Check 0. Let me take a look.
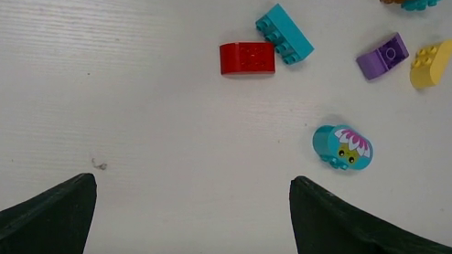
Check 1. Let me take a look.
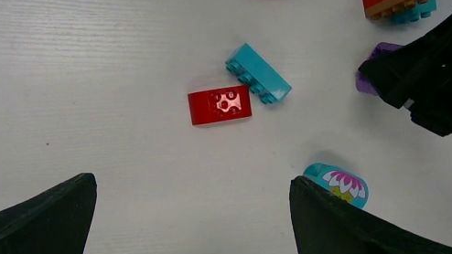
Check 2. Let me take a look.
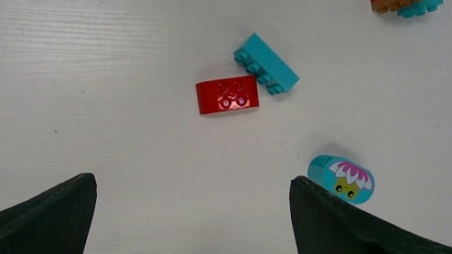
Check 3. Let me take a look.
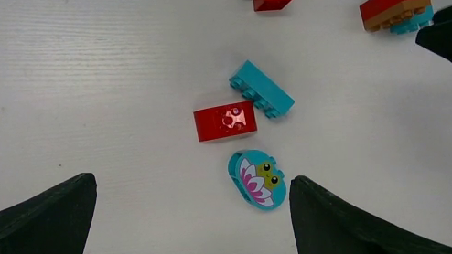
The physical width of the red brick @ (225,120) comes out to 3.2 centimeters.
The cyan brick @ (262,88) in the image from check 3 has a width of 3.0 centimeters.
